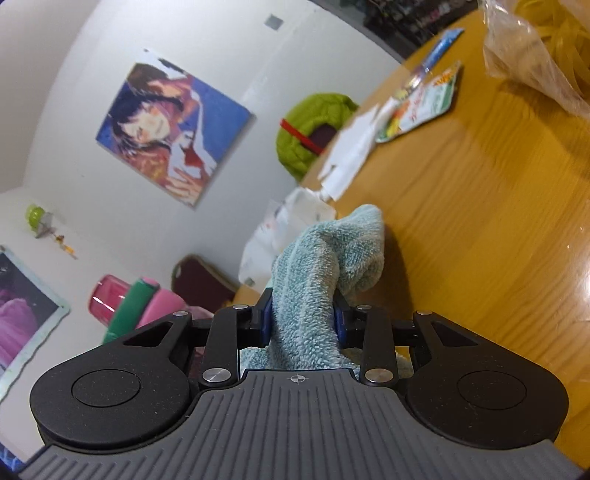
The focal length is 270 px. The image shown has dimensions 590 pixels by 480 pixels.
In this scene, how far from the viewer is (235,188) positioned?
1640 mm

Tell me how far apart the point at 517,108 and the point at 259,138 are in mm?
1533

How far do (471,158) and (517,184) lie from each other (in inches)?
2.47

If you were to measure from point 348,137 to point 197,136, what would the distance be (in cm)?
124.8

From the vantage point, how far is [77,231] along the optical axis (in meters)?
1.619

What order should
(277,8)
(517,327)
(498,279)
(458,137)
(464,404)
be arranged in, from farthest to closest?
(277,8) → (458,137) → (498,279) → (517,327) → (464,404)

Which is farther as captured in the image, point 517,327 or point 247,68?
point 247,68

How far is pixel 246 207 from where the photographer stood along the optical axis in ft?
5.527

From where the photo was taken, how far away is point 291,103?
149.8cm

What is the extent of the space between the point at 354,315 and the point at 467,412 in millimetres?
60

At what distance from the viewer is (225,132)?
1524mm

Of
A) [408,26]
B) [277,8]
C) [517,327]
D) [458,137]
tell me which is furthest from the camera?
[408,26]

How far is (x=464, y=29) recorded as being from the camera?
313 mm

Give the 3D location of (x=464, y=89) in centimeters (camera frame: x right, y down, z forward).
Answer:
(18.9, -16.8, 24.6)

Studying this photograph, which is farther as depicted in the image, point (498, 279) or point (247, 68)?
point (247, 68)

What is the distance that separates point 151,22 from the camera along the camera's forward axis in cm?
121.6

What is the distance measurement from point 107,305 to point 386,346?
16.7 centimetres

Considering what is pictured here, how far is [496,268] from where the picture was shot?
125 millimetres

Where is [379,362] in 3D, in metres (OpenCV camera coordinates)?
(0.020, 0.033, 0.064)

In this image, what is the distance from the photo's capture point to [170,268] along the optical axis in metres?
1.783

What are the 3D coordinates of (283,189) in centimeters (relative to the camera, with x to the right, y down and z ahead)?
(-10.8, -27.4, 166.2)

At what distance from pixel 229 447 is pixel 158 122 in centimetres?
183.4

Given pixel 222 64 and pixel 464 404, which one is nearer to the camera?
pixel 464 404
